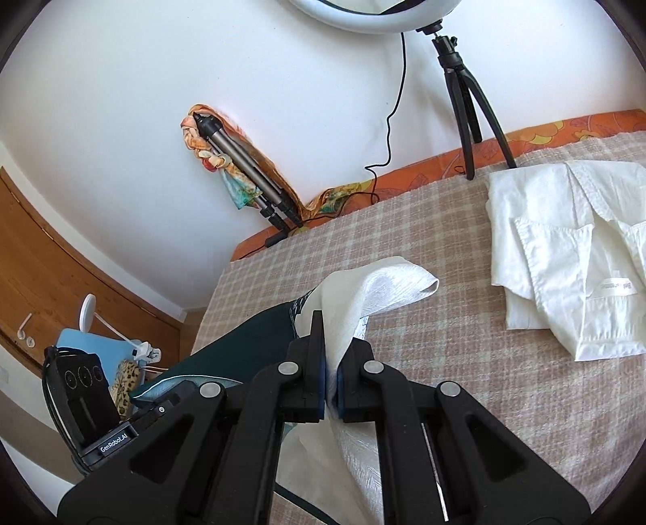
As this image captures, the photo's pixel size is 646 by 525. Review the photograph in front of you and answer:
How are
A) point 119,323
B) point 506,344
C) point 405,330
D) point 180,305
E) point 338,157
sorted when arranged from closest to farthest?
point 506,344, point 405,330, point 338,157, point 119,323, point 180,305

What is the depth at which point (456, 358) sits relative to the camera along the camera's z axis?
19.2 cm

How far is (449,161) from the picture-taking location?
0.350 metres

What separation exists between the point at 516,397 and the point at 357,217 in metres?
0.344

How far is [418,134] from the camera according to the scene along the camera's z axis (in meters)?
0.356

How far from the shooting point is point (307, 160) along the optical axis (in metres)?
0.451

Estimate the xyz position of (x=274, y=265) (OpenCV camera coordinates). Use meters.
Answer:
(-0.101, 0.020, 0.495)

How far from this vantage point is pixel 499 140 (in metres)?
0.237

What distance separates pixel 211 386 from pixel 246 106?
0.443 meters

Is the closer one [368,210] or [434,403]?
[434,403]

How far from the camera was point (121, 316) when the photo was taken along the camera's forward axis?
1.113 metres

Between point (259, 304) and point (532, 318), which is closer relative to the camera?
point (532, 318)

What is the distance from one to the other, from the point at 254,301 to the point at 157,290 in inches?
53.88

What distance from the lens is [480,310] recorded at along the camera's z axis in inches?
7.92

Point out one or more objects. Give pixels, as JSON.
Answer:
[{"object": "crumpled white shirt", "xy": [573, 259]}]

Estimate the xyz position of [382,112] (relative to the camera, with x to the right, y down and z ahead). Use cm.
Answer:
(9.1, -22.7, 34.1)

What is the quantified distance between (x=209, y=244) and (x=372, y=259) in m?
0.640

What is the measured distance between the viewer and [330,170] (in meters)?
0.459
